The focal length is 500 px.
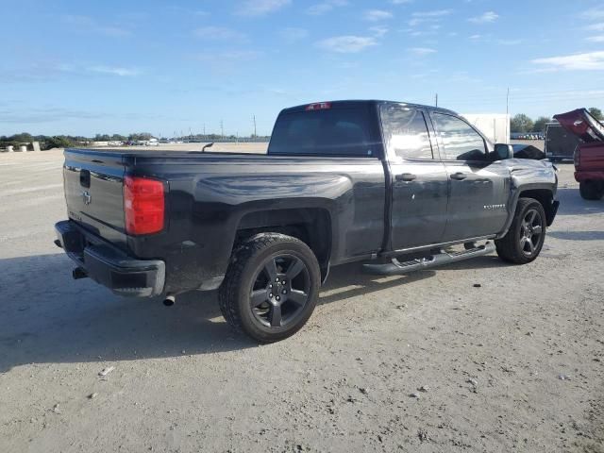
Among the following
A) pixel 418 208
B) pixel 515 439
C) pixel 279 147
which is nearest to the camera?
pixel 515 439

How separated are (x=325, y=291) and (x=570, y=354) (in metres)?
2.36

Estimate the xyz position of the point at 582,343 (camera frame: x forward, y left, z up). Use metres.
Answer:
(3.94, -2.23, -0.93)

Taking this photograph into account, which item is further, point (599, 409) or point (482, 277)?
point (482, 277)

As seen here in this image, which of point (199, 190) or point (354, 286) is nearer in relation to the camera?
point (199, 190)

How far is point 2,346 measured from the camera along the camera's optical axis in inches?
152

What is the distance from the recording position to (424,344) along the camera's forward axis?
3926 millimetres

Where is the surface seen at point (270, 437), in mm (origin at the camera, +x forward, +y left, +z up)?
(2746, 175, -1168)

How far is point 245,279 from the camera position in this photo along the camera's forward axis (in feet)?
12.1

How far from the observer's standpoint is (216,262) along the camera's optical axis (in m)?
3.61

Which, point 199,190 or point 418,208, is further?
point 418,208

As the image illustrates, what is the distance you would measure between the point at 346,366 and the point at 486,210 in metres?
2.91

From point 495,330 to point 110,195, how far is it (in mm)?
3263

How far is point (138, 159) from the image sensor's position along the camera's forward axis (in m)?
3.25

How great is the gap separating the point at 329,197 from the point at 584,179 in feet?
33.7

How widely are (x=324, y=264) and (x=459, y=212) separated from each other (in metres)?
1.80

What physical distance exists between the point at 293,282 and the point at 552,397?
2.03 meters

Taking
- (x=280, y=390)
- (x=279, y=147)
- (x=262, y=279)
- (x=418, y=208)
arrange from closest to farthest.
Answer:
(x=280, y=390), (x=262, y=279), (x=418, y=208), (x=279, y=147)

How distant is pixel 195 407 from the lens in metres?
3.04

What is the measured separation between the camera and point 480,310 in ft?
15.3

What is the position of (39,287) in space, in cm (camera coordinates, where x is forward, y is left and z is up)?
(524, 278, -64)

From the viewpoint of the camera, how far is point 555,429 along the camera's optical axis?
9.19 feet

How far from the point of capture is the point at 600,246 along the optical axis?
7.23 meters
